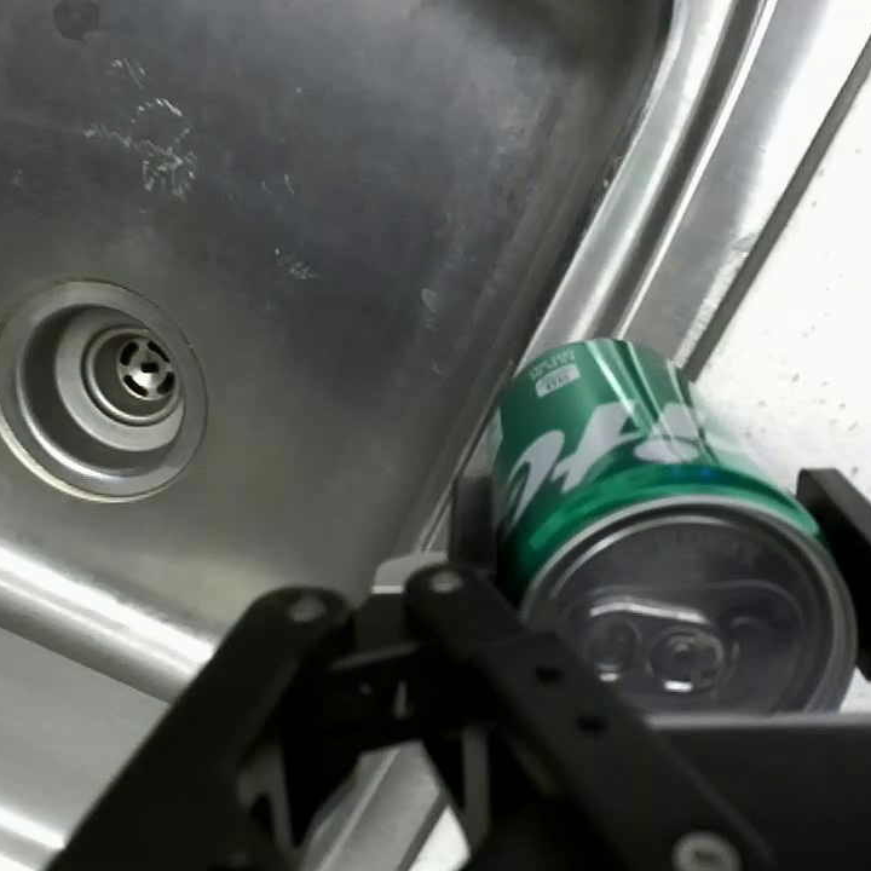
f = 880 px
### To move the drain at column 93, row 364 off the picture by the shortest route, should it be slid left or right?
left

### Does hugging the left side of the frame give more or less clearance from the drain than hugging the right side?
less

